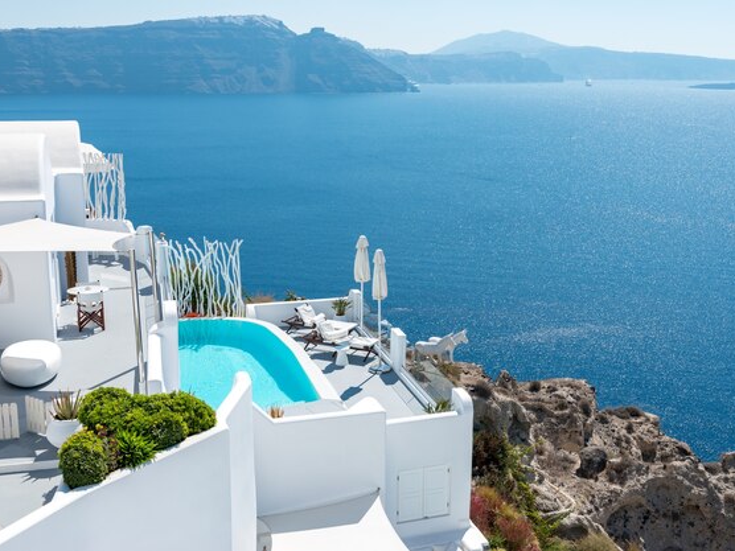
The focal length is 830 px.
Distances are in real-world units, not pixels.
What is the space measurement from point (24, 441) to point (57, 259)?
7.77 meters

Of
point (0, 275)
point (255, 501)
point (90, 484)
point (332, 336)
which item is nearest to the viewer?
point (90, 484)

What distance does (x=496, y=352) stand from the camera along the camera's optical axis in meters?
41.4

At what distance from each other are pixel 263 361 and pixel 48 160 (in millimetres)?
5848

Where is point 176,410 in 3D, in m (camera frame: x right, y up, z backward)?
(-2.08, -1.47, -9.11)

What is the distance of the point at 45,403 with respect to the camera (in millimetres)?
10935

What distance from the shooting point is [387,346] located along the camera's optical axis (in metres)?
17.7

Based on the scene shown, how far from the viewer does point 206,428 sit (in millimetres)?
9264

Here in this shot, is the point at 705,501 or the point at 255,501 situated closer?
the point at 255,501

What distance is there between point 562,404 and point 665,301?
29505 mm

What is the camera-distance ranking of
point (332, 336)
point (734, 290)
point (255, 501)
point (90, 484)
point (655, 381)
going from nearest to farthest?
point (90, 484) → point (255, 501) → point (332, 336) → point (655, 381) → point (734, 290)

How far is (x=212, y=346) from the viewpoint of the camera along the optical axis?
59.1ft

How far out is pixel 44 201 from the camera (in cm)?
1490

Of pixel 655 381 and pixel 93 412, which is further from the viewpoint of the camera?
pixel 655 381

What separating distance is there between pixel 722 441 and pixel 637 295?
1832 centimetres

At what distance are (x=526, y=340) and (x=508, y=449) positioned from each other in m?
26.5

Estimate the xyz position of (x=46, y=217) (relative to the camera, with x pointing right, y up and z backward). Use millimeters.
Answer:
(-5800, 1052, -15204)

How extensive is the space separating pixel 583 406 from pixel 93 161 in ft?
48.1

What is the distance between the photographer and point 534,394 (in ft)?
76.5

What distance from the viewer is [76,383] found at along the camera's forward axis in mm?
12893

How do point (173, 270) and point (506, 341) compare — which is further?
point (506, 341)

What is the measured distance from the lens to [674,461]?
812 inches

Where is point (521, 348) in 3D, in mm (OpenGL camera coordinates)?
(7761, -3665, -41944)
